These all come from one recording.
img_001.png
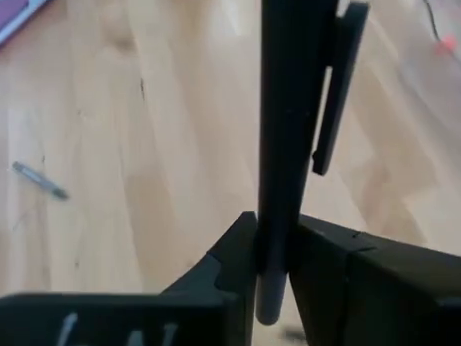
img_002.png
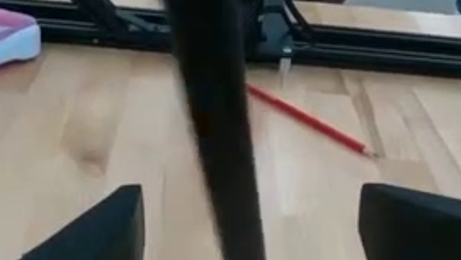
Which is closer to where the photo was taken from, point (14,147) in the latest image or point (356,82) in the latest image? Comparing how far point (14,147) in the latest image and point (356,82) in the latest image are from the camera, the nearer is point (14,147) in the latest image.
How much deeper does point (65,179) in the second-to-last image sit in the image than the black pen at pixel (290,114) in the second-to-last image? The extra depth of point (65,179) in the second-to-last image over the black pen at pixel (290,114) in the second-to-last image is 32.8 cm.
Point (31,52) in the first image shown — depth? The picture puts point (31,52) in the first image shown at a depth of 48.5 cm.
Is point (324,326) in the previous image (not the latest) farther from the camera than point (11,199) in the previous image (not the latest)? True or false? False
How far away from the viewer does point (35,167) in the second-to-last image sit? From where the picture was taken, point (35,167) in the second-to-last image is about 40.4 cm away.
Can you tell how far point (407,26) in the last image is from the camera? Point (407,26) in the last image has a depth from the camera of 75.6 cm.
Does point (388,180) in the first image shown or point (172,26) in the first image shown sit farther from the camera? Comparing point (172,26) in the first image shown and point (388,180) in the first image shown, the more distant object is point (172,26) in the first image shown.
